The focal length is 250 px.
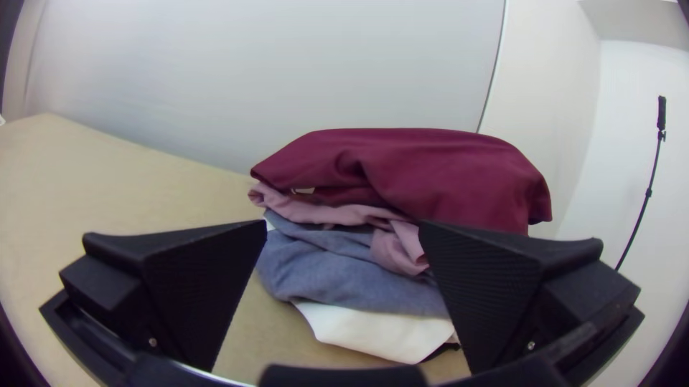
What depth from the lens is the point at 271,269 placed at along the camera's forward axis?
0.232 meters

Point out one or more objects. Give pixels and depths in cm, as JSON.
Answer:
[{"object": "red cloth", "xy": [430, 171], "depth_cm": 18.7}]

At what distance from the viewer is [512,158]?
0.185m

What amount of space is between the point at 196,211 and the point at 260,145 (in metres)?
0.287

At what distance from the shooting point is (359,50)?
22.09 inches

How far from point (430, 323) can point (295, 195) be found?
7.51 inches

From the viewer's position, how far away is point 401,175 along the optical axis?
19.1 centimetres

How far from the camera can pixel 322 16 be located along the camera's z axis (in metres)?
0.515

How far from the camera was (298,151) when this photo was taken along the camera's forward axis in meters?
0.291

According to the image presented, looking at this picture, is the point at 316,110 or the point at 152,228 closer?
the point at 152,228

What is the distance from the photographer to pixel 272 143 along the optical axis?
0.591m

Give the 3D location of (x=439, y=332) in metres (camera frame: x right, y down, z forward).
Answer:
(0.080, 0.143, 0.162)

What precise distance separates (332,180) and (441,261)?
0.448ft

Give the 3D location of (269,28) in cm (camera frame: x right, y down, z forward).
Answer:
(-17.9, -32.2, 50.0)

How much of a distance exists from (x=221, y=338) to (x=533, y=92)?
0.924 m

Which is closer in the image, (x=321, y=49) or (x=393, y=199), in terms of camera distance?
(x=393, y=199)

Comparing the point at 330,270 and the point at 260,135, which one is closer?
the point at 330,270

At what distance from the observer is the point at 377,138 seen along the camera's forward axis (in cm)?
26.1
